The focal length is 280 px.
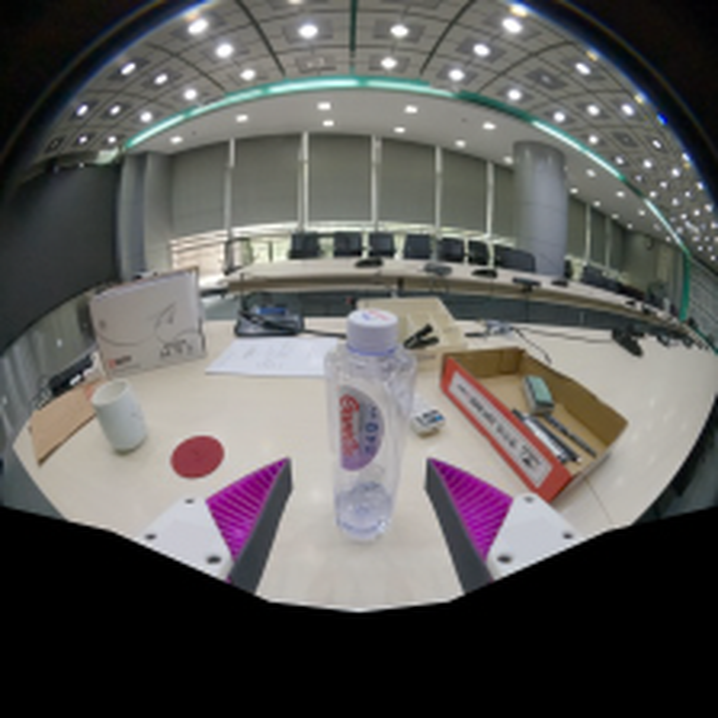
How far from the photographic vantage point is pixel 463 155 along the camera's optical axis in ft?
14.455

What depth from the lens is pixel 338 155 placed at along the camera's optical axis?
13.620 ft

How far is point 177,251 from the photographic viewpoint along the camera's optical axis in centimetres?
423.5

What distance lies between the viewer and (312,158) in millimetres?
4101

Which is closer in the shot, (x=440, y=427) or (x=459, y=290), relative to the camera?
(x=440, y=427)

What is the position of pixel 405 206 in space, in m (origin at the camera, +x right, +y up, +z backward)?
(0.866, 2.916, -4.815)

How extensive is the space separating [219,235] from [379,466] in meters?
5.424

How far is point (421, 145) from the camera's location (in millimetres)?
4251

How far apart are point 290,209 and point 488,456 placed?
5.191 m

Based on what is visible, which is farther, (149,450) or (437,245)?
(437,245)

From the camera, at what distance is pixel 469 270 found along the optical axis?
2.264 metres

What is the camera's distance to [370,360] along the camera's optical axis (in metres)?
0.175

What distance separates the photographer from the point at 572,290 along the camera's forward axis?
6.559 feet

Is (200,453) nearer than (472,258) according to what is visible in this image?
Yes

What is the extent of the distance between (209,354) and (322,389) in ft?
1.157

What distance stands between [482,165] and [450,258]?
246.3cm

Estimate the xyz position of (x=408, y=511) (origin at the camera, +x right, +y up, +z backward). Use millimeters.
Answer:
(56, -181, -291)
